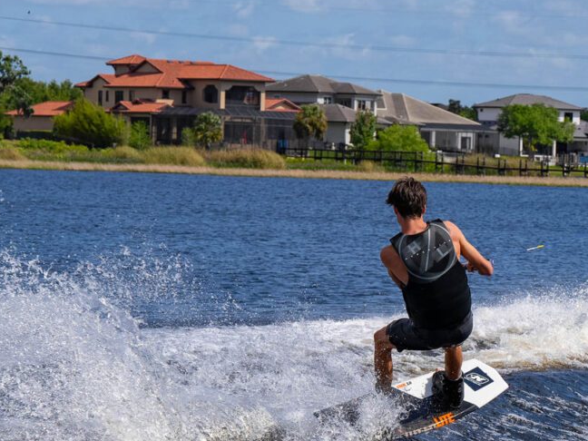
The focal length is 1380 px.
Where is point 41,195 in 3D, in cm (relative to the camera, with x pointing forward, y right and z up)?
(5875, -1047, 100)

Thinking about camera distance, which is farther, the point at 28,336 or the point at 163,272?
the point at 163,272

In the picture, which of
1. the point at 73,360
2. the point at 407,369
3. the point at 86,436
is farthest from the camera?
the point at 407,369

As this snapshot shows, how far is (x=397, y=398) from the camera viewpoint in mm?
11807

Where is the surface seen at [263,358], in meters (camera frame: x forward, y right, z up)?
(17.24, -0.38, -1.73)

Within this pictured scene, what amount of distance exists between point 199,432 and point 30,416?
151 cm

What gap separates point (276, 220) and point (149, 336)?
29473mm

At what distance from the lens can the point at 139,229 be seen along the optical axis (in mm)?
41383

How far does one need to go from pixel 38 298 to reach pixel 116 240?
20118 mm

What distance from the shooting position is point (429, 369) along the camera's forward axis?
16.4 metres

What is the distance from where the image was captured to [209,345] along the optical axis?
18189mm

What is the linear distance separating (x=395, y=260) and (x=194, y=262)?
20902mm

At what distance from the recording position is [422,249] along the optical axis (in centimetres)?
1024

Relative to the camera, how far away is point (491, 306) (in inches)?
927

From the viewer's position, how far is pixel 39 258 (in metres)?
30.0

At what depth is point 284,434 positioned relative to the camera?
1213 centimetres

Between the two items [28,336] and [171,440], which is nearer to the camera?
[171,440]

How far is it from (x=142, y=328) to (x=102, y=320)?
142 cm

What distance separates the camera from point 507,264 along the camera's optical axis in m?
34.9

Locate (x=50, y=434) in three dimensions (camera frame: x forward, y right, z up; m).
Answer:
(11.57, -2.02, -1.78)

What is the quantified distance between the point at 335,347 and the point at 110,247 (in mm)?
16986

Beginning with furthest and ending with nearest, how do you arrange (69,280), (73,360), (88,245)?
(88,245)
(69,280)
(73,360)
